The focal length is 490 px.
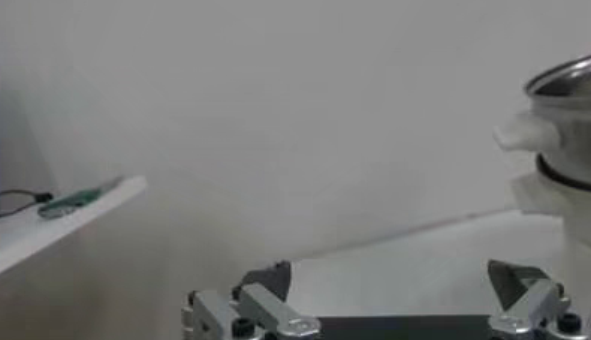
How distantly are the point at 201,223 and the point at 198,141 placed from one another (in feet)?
0.453

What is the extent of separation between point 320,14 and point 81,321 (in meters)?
0.682

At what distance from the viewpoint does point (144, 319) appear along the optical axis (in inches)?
35.87

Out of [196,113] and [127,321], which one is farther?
[127,321]

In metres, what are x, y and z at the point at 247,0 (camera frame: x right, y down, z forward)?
(-0.067, -0.245, 0.720)

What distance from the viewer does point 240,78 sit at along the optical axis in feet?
2.474

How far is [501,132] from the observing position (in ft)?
1.289

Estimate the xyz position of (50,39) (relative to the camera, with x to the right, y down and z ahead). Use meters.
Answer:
(-0.369, -0.198, 0.796)

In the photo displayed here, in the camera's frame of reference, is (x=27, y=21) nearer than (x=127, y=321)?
Yes

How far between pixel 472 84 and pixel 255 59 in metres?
0.322

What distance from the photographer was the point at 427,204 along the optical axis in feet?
2.462

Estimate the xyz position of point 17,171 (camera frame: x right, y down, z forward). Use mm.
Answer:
(-449, 1, 870)

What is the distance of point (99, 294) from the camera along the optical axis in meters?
0.913

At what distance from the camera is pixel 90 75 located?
0.799m

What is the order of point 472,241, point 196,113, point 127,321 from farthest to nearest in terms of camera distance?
point 127,321
point 196,113
point 472,241

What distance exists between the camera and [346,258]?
0.745 meters

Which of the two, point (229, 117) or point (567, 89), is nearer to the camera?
point (567, 89)

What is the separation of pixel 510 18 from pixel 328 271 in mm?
446

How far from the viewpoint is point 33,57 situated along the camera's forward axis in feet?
2.654

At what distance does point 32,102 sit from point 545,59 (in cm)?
78.7

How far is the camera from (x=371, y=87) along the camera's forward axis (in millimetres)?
717

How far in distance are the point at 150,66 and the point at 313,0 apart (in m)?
0.269

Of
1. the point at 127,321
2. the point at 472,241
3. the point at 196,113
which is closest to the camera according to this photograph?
the point at 472,241
